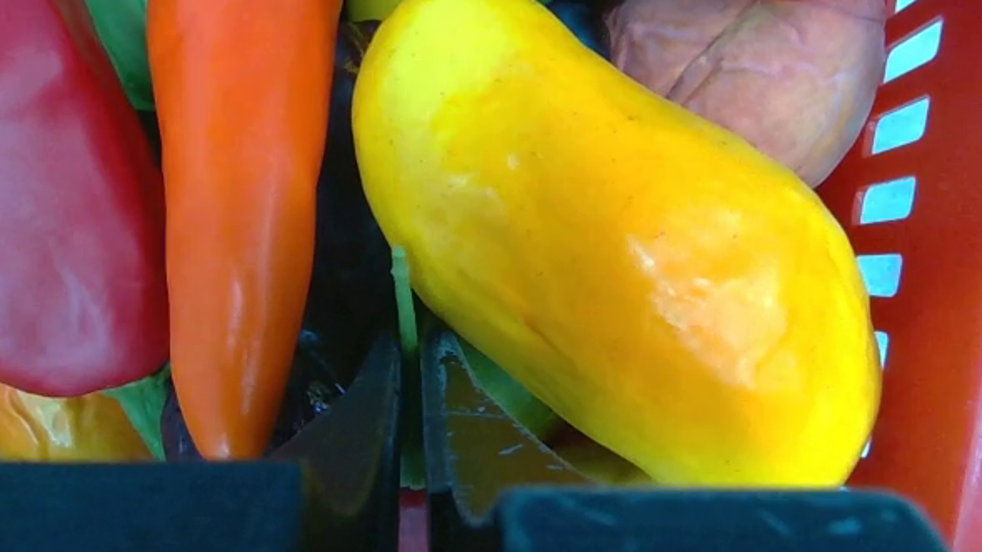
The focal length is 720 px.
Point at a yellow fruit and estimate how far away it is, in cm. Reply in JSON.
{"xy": [609, 235], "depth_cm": 11.5}
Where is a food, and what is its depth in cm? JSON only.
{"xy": [17, 119], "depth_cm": 12.8}
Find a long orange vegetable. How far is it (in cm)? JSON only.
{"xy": [242, 135], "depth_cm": 12.7}
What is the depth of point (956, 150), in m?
0.127
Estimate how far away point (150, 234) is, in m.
0.136
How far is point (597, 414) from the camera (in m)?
0.122
